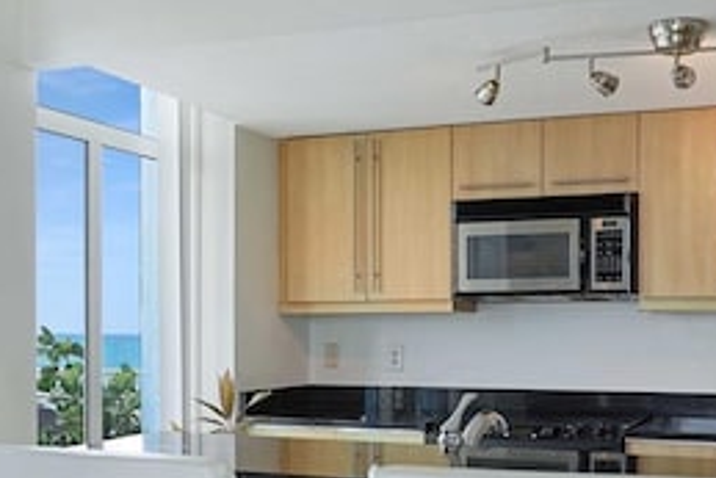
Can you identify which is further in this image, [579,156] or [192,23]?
[579,156]

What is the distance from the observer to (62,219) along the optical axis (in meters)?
3.78

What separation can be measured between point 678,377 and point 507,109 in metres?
1.38

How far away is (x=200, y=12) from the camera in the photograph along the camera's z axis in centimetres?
313

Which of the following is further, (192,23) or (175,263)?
(175,263)

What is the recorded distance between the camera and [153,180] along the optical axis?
14.0 feet

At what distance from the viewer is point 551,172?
4.16 m

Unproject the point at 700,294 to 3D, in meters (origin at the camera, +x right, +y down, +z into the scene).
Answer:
(1.37, 0.22, 3.88)

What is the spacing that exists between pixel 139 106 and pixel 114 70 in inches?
31.7

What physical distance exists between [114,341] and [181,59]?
126cm

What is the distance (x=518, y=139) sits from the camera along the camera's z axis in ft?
13.9

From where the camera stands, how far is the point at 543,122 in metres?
4.21

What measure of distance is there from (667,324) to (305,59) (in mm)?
2043

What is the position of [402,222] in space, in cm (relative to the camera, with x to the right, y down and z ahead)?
(20, -7, 444)

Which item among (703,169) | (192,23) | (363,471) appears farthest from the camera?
(703,169)

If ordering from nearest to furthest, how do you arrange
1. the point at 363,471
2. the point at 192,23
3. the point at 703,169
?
the point at 363,471
the point at 192,23
the point at 703,169

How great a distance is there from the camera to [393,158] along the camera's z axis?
14.7ft

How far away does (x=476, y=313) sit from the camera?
4.60 m

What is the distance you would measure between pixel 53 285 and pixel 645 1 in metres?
2.28

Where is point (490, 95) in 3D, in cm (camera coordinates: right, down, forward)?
(43, -45, 318)

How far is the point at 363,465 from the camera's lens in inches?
67.8

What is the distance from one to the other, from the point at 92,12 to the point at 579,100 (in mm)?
1787
